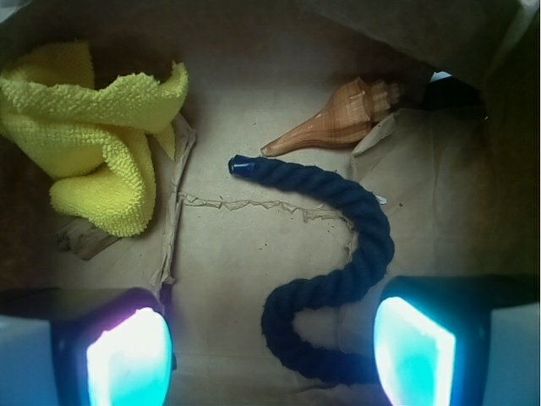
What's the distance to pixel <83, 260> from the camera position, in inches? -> 6.5
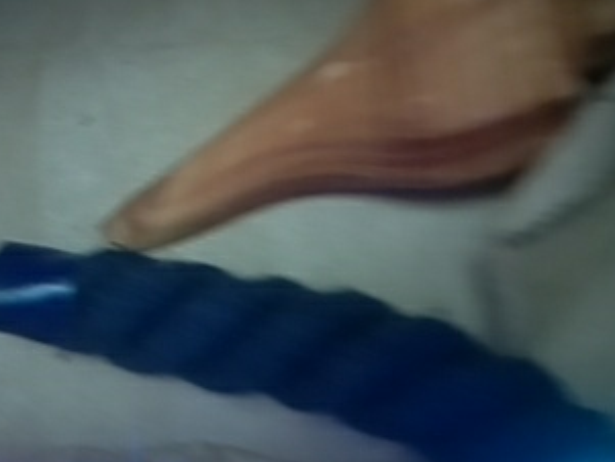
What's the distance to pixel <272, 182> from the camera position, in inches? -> 3.5
